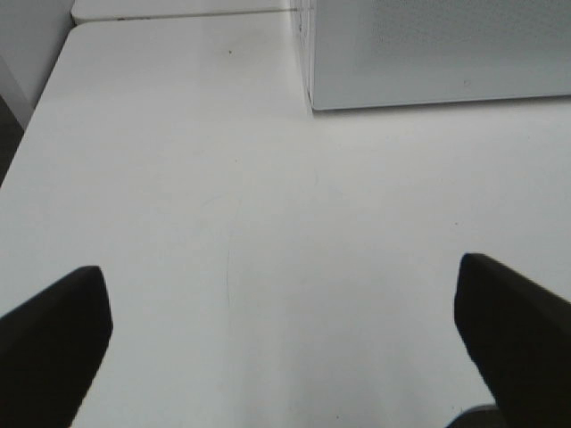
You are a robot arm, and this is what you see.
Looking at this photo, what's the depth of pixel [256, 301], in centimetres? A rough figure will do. 39 centimetres
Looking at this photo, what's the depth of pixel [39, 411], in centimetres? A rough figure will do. 9 centimetres
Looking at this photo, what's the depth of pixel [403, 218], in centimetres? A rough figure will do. 44 centimetres
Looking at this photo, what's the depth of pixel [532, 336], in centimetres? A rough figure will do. 9 centimetres
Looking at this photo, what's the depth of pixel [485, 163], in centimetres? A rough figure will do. 48 centimetres
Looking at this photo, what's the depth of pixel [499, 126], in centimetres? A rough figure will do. 52 centimetres
